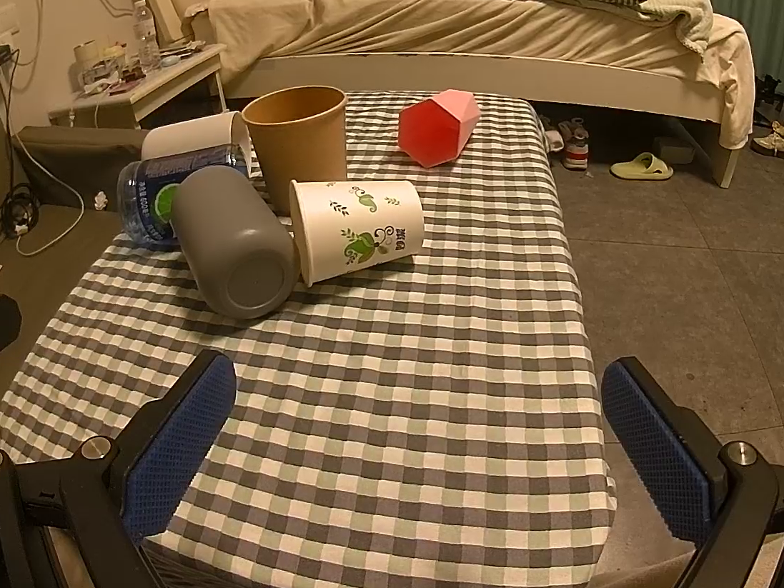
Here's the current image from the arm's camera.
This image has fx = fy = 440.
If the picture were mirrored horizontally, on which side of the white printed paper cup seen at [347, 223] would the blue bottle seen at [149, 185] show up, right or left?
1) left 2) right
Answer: 2
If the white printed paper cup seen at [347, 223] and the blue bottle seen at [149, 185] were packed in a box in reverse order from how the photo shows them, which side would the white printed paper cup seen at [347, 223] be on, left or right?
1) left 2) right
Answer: 1
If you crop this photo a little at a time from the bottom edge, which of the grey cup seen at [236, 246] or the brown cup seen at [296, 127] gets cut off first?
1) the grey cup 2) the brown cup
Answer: 1
